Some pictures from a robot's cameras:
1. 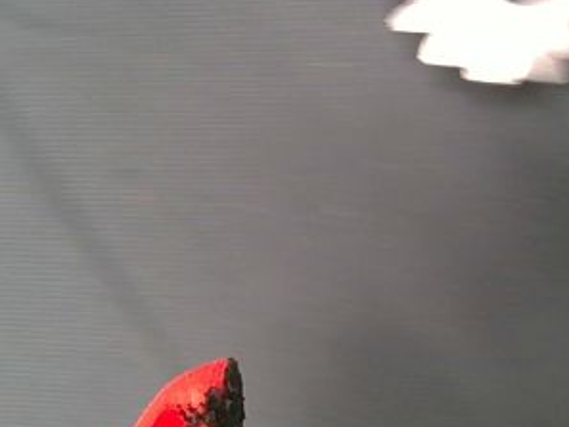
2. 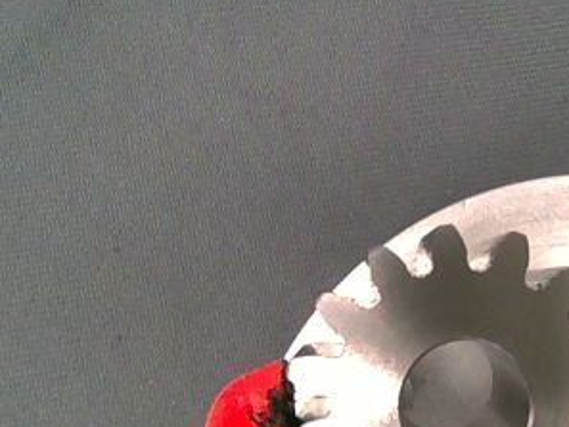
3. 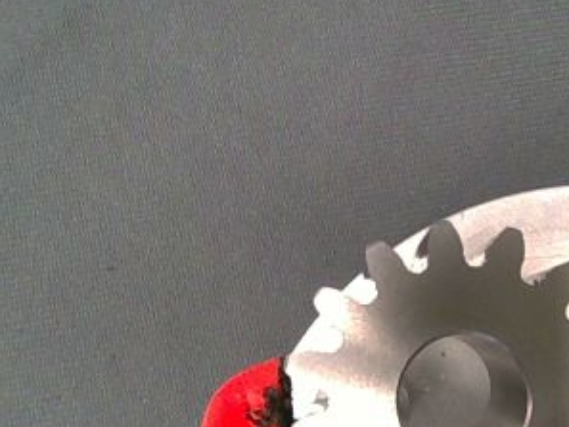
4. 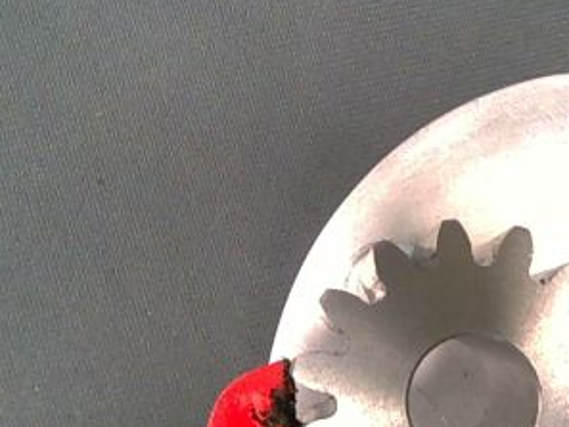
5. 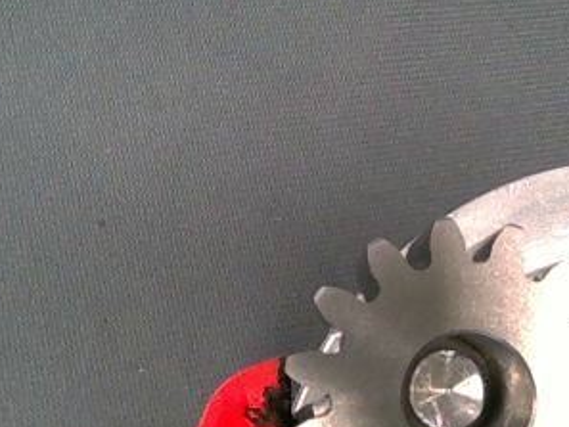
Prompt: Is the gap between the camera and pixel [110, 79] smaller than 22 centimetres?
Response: yes

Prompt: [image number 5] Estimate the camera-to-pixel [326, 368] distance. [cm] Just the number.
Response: 8.5

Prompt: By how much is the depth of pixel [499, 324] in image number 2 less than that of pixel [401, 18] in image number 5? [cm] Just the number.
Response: 5.7

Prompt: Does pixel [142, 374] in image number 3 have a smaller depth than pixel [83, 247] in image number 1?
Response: yes

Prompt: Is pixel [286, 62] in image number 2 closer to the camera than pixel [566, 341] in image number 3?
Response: no

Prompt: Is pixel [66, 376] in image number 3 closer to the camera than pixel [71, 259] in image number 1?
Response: yes

